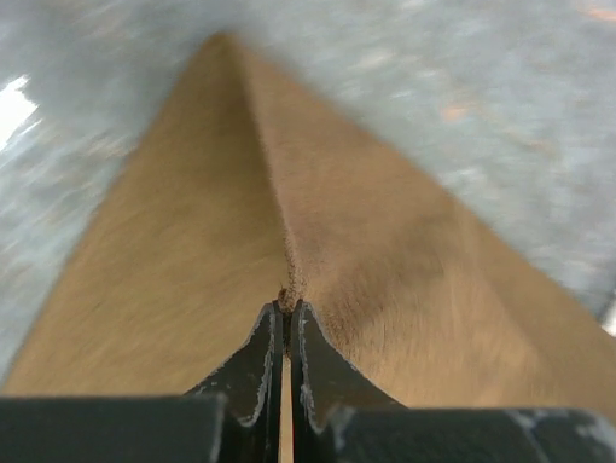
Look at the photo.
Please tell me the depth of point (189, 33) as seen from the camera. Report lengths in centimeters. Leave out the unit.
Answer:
26.3
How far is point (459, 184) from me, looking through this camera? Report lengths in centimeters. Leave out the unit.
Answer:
37.6
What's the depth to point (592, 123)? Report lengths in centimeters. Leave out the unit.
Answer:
42.8
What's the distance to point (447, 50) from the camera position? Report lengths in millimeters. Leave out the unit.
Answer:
341
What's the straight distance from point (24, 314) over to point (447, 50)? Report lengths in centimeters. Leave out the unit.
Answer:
32.1
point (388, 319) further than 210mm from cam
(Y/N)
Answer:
Y
